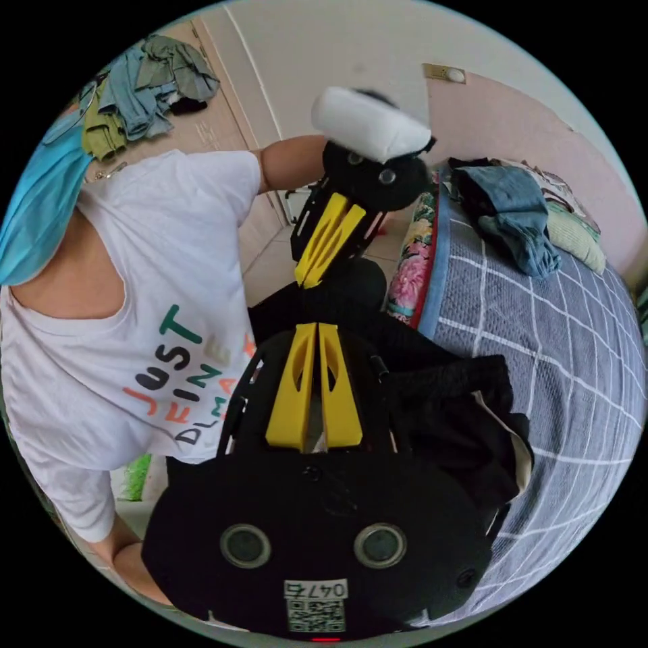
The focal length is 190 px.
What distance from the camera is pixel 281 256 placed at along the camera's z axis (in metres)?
1.349

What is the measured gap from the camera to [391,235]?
119.0cm

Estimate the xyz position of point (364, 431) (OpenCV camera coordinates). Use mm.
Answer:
(14, 38, 61)

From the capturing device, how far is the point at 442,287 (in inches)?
14.52

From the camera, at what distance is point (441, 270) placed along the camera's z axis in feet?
1.265

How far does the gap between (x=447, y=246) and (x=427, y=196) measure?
30.9 cm

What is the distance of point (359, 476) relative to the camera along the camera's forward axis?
4.3 centimetres

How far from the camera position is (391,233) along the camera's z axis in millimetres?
1197

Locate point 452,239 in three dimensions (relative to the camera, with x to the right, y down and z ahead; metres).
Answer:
(0.347, -0.236, 0.418)

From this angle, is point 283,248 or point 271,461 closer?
point 271,461

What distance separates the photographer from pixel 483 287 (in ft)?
1.150

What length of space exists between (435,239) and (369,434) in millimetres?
544

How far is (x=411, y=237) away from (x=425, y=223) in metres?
0.080

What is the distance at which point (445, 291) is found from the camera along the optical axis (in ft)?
1.193

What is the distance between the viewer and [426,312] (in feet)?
1.168

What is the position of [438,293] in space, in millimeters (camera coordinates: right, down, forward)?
(244, -70, 365)

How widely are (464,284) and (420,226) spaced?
0.245 meters

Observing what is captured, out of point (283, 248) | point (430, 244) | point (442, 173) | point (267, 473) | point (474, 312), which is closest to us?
point (267, 473)

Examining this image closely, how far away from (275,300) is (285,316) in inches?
2.05

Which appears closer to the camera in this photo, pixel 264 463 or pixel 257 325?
pixel 264 463

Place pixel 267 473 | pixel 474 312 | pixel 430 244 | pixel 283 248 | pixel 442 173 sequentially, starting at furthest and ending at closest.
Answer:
pixel 283 248 → pixel 442 173 → pixel 430 244 → pixel 474 312 → pixel 267 473

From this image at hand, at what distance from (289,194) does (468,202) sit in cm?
124.8
